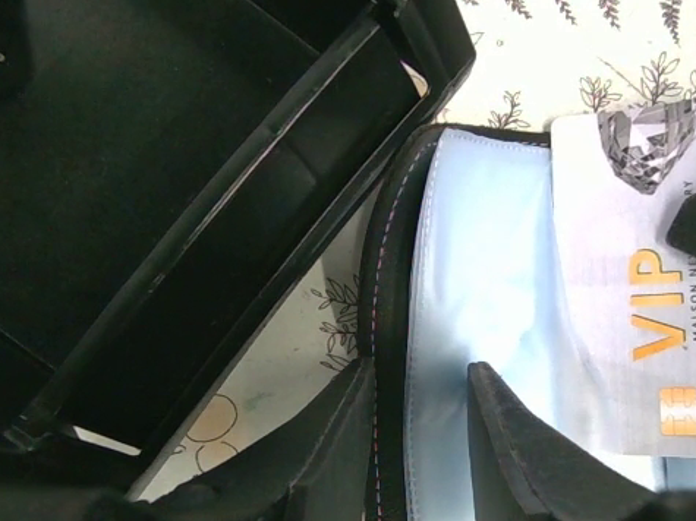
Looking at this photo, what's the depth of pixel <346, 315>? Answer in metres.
0.155 m

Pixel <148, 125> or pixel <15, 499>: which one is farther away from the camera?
pixel <148, 125>

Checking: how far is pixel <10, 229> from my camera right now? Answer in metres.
0.154 m

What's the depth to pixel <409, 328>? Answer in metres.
0.141 m

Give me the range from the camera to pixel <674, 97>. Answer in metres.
0.166 m

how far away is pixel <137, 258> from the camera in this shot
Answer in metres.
0.153 m

